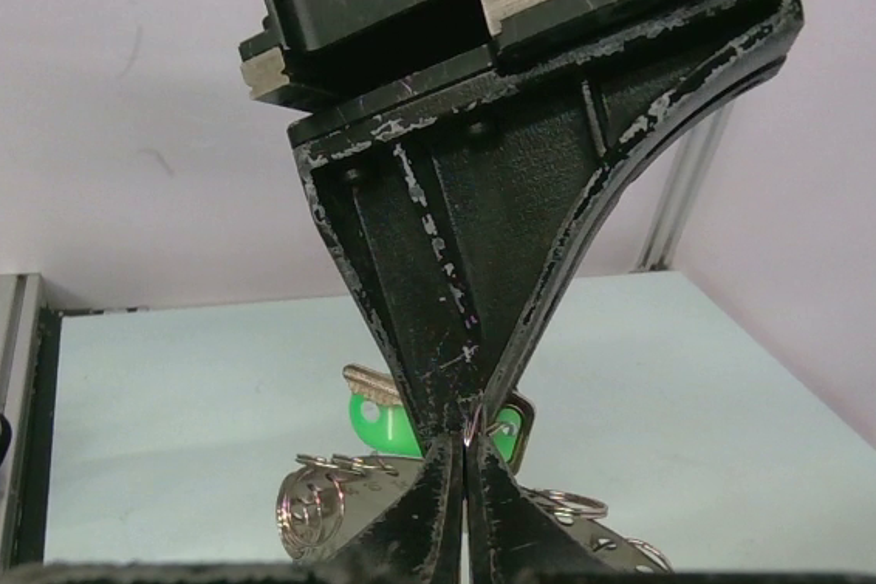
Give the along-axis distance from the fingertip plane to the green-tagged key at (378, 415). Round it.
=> around 0.02 meters
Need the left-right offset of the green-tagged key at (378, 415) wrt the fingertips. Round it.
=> left: 0.02 meters
